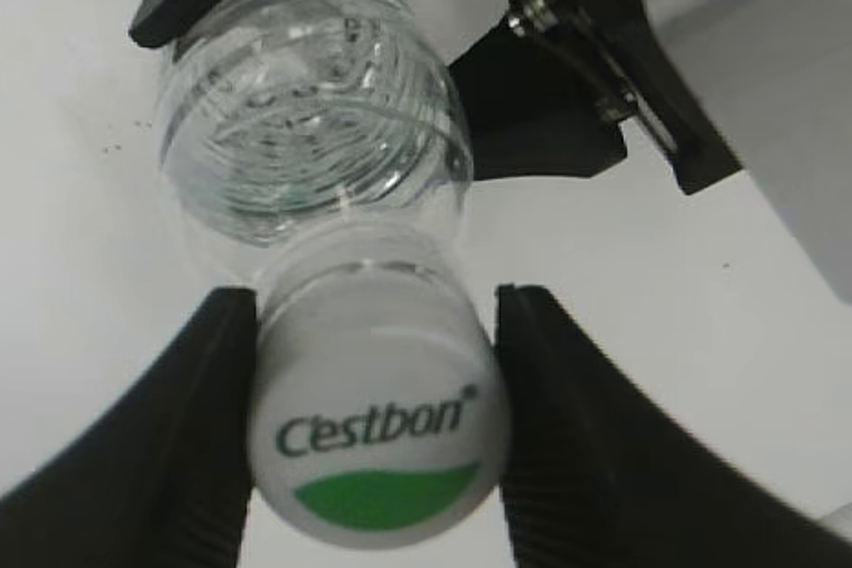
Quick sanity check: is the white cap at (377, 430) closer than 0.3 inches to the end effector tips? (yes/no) no
